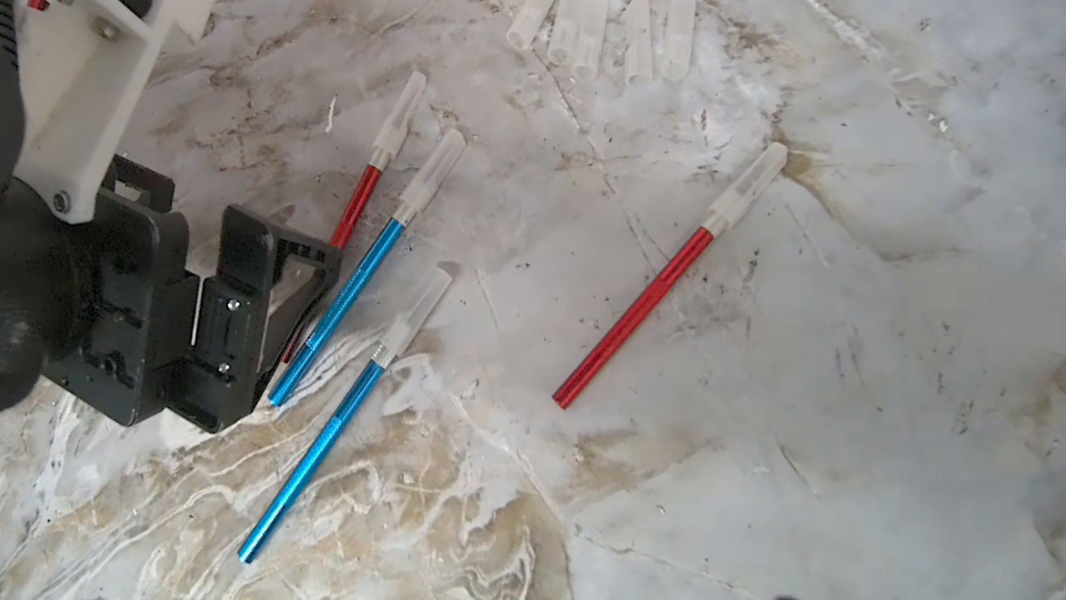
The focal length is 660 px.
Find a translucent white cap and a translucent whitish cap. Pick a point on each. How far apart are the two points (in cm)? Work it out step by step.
Translucent white cap: pixel (762, 170), depth ≈ 28.7 cm
Translucent whitish cap: pixel (408, 322), depth ≈ 29.2 cm
Gap in the image plane ≈ 16.6 cm
Depth gap = 29.2 - 28.7 = 0.5 cm
Total distance = sqrt(gap in the image plane^2 + depth gap^2) = sqrt(16.6^2 + 0.5^2) = 16.6 cm
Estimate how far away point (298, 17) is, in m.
0.349
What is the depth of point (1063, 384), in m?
0.255
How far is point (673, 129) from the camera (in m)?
0.304
